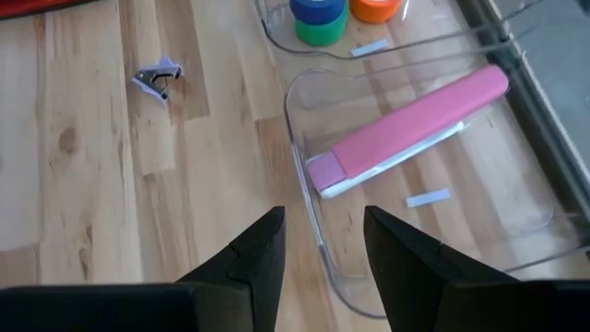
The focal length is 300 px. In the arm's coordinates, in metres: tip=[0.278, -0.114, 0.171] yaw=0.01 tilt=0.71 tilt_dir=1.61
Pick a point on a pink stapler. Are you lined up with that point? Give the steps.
Pink stapler: at (422, 124)
Spot straight below the gripper: (316, 253)
Offset right in the image ≈ 0.084 m
Offset up in the image ≈ 0.094 m
Image right, in the arm's axes = (cos(yaw), sin(yaw)) = (cos(0.01), sin(0.01)) = (1.000, 0.010)
Image up, in the arm's axes = (-sin(yaw), cos(yaw)) = (-0.010, 1.000)
Move = offset right × image right + offset up × image up = 0.084 × (1.000, 0.010) + 0.094 × (-0.010, 1.000) = (0.083, 0.095) m
Target = tip + move = (0.278, -0.114) + (0.083, 0.095) = (0.361, -0.019) m
Length of the move = √(0.083² + 0.095²) = 0.126 m
Lined up (within 0.02 m)? 0.126 ≥ 0.02, so no
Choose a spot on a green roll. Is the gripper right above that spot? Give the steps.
Green roll: at (316, 35)
Spot straight below the gripper: (316, 253)
Offset right in the image ≈ 0.002 m
Offset up in the image ≈ 0.231 m
Image right, in the arm's axes = (cos(yaw), sin(yaw)) = (cos(0.01), sin(0.01)) = (1.000, 0.010)
Image up, in the arm's axes = (-sin(yaw), cos(yaw)) = (-0.010, 1.000)
Move = offset right × image right + offset up × image up = 0.002 × (1.000, 0.010) + 0.231 × (-0.010, 1.000) = (0.000, 0.231) m
Target = tip + move = (0.278, -0.114) + (0.000, 0.231) = (0.278, 0.117) m
Length of the move = √(0.000² + 0.231²) = 0.231 m
Lined up (within 0.02 m)? 0.231 ≥ 0.02, so no
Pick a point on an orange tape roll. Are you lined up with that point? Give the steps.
Orange tape roll: at (371, 15)
Spot straight below the gripper: (316, 253)
Offset right in the image ≈ 0.067 m
Offset up in the image ≈ 0.261 m
Image right, in the arm's axes = (cos(yaw), sin(yaw)) = (cos(0.01), sin(0.01)) = (1.000, 0.010)
Image up, in the arm's axes = (-sin(yaw), cos(yaw)) = (-0.010, 1.000)
Move = offset right × image right + offset up × image up = 0.067 × (1.000, 0.010) + 0.261 × (-0.010, 1.000) = (0.064, 0.262) m
Target = tip + move = (0.278, -0.114) + (0.064, 0.262) = (0.342, 0.148) m
Length of the move = √(0.064² + 0.262²) = 0.270 m
Lined up (within 0.02 m)? 0.270 ≥ 0.02, so no
